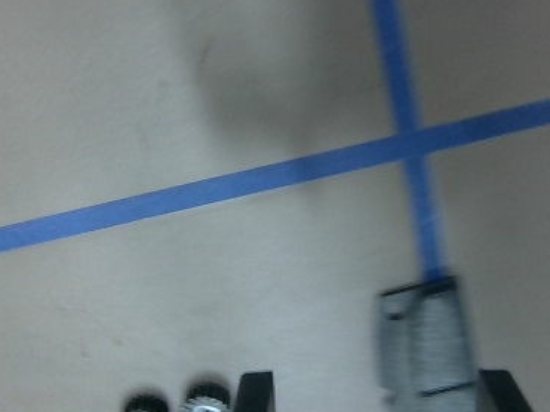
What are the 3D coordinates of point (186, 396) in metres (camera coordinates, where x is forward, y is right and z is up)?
(0.283, -0.035, -0.076)

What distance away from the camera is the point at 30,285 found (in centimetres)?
27.3

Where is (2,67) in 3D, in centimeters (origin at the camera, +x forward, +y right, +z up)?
(25.2, -9.8, 5.0)

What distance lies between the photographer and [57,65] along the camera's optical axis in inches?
9.91

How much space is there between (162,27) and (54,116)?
52 millimetres

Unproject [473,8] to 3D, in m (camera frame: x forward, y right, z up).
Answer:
(0.241, 0.072, 0.072)

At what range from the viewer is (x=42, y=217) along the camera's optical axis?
26.6 cm

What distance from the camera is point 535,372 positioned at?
0.28 meters

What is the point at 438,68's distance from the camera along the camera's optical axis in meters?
0.25

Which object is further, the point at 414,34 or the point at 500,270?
the point at 500,270

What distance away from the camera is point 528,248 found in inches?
10.32

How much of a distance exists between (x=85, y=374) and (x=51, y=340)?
1.9 centimetres

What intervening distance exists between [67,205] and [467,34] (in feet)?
0.53

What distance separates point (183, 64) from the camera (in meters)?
0.25

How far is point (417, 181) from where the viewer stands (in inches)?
10.12

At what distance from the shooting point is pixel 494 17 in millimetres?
241

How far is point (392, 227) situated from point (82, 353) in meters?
0.13

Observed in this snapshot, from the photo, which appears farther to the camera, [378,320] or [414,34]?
[378,320]

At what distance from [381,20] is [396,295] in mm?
105
